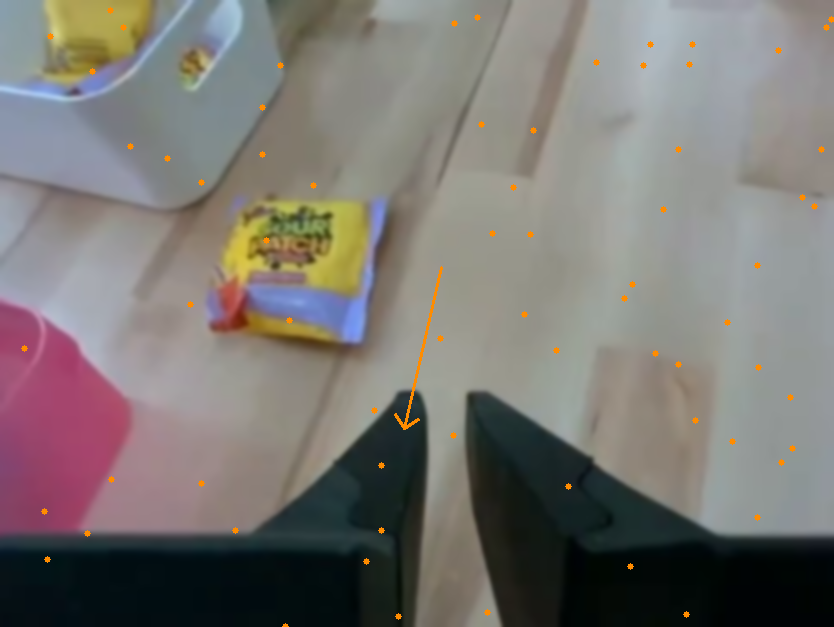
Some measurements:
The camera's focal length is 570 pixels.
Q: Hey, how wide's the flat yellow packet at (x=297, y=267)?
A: 0.071 m
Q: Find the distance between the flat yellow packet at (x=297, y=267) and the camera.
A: 0.249 m
